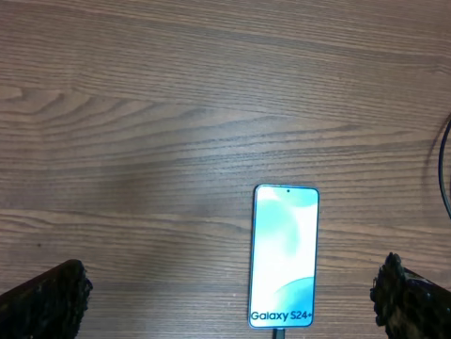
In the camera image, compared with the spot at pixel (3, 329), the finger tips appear higher.
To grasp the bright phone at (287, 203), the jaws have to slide right.
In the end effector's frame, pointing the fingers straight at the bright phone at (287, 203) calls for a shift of 5.7 cm right and 11.3 cm down.
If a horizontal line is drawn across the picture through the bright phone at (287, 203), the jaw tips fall below it.
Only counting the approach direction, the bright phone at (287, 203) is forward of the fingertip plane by 22.2 cm.
